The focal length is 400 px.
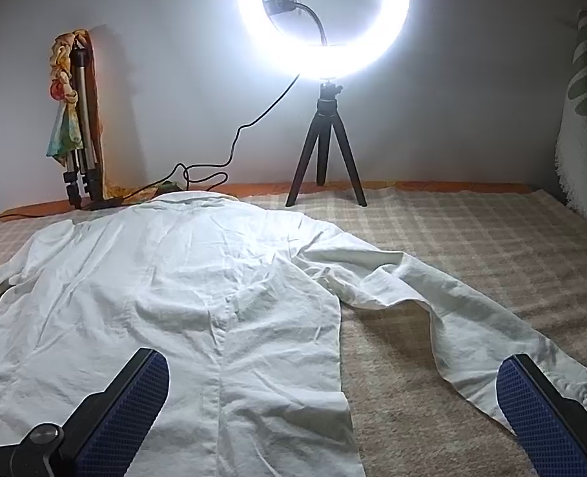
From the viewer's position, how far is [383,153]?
74.2cm

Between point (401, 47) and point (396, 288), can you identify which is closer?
point (396, 288)

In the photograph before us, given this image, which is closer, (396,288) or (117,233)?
(396,288)

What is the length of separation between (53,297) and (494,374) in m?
0.498

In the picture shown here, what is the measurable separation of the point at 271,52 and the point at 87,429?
606 mm

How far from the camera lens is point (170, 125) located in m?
0.704

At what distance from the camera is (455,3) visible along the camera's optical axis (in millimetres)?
594

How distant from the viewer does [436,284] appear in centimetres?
41.0

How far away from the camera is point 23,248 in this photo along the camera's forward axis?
0.529m

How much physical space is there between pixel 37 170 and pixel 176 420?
2.315ft

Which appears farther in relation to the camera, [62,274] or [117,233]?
[117,233]

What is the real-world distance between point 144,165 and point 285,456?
0.635 meters

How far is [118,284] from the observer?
1.492 ft

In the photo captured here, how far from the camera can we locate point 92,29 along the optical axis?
0.602m

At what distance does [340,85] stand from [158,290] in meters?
0.421

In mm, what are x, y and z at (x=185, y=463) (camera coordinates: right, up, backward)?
(-84, -168, -258)

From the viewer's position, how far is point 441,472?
0.243 m

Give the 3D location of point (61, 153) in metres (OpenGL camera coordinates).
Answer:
(-0.436, 0.154, -0.641)

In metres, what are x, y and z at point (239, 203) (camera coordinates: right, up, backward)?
(-0.089, 0.056, -0.643)

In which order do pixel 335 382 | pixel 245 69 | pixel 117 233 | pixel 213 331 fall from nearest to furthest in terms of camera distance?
1. pixel 335 382
2. pixel 213 331
3. pixel 117 233
4. pixel 245 69

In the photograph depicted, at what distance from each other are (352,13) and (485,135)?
0.371 meters

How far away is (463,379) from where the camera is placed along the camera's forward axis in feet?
1.034

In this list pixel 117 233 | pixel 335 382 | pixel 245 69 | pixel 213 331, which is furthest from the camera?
pixel 245 69
